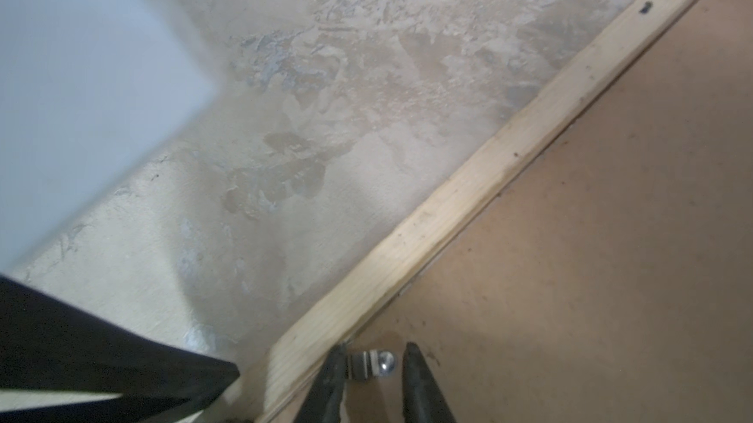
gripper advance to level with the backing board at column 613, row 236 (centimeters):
2.3
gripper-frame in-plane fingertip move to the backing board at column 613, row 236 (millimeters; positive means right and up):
85, 31
